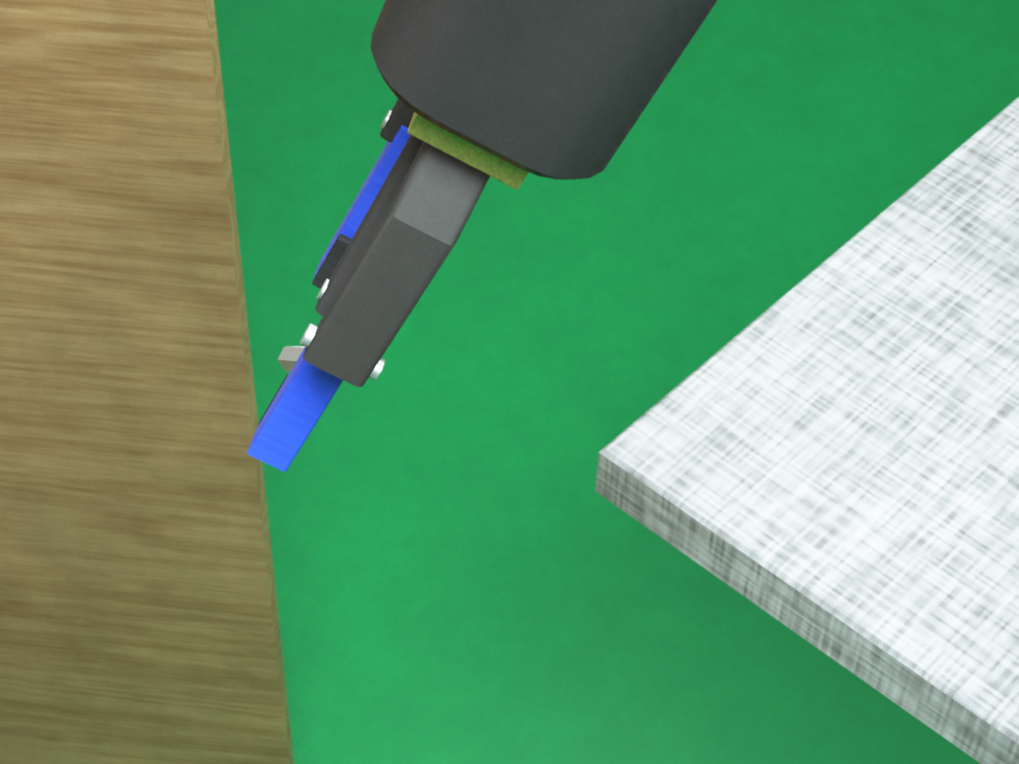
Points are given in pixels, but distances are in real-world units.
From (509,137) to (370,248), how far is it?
0.127ft

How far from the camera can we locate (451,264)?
1925 millimetres

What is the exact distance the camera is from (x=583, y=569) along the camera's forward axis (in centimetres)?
168.9

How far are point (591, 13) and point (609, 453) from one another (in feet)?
1.774

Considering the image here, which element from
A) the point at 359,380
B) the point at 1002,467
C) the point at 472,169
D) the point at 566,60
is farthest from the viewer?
the point at 1002,467

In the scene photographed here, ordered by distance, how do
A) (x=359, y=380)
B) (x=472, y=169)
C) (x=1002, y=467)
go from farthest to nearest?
(x=1002, y=467), (x=359, y=380), (x=472, y=169)

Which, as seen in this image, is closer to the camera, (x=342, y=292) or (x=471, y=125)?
(x=471, y=125)

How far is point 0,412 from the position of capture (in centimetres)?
110.6

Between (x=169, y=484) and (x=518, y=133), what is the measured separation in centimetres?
81.0

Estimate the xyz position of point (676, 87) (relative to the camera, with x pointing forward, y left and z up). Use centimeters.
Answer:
(210.4, -17.0, 30.1)

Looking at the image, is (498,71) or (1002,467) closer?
(498,71)

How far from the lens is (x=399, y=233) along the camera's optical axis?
37.4 centimetres

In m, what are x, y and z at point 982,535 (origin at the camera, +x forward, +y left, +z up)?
(0.844, -0.194, -0.063)

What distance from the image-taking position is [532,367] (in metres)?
1.839

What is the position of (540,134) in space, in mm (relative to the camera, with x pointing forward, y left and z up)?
(354, -5, 42)

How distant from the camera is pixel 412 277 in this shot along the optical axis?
0.380 metres

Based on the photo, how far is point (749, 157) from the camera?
80.08 inches

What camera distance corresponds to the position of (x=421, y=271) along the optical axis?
379mm

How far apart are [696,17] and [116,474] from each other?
837 mm

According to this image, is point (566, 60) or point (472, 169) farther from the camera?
point (472, 169)

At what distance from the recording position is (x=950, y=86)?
6.938 feet

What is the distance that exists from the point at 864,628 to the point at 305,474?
0.990 metres

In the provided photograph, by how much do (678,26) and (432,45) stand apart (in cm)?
4.1
